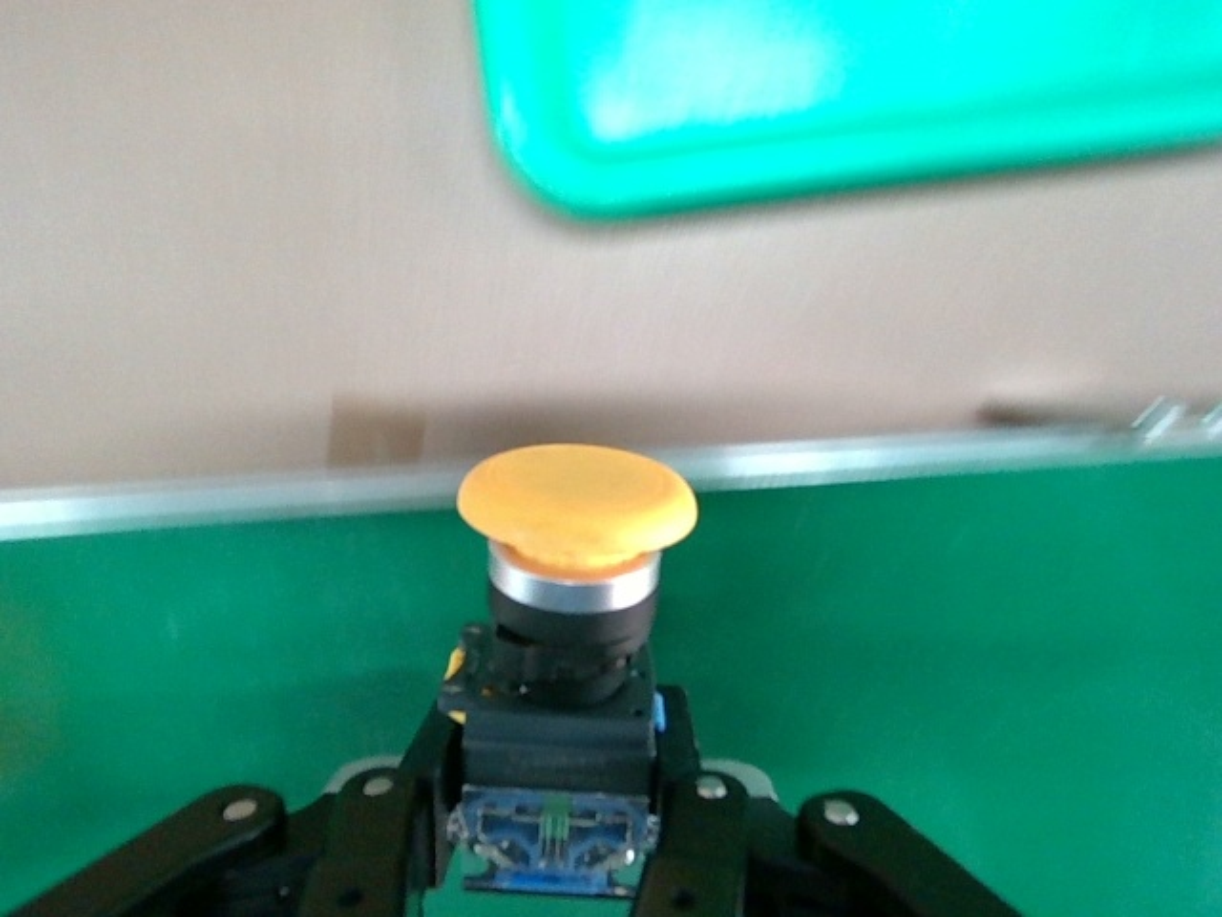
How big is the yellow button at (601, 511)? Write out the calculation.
Real span ≈ 4.0 cm
Edges: (459, 511), (695, 511)
Span in pixels = 695 - 459 = 236 px
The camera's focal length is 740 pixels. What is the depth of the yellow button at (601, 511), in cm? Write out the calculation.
Distance = focal length · real span / span in pixels = 740 · 4.0 / 236 = 12.5 cm
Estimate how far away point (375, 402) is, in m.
0.226
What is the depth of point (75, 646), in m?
0.205
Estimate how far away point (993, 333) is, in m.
0.223
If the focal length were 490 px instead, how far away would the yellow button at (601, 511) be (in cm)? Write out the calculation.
Distance = focal length · real span / span in pixels = 490 · 4.0 / 236 = 8.3 cm
